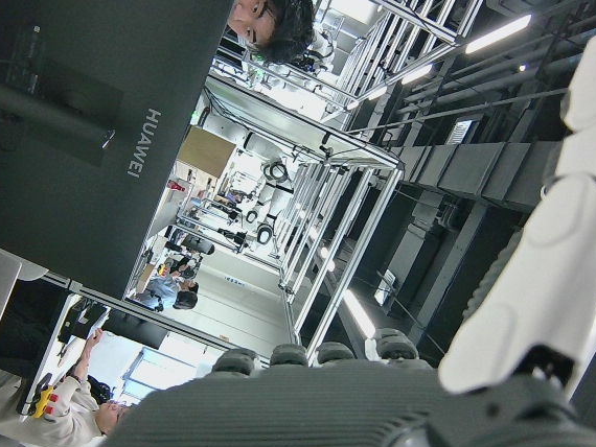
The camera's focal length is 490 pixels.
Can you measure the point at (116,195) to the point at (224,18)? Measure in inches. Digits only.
12.0
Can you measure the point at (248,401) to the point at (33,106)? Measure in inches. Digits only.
25.4
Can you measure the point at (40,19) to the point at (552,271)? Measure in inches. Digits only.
30.3
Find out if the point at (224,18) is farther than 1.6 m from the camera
no
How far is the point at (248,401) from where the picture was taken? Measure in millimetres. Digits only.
107
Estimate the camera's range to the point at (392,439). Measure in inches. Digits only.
3.9
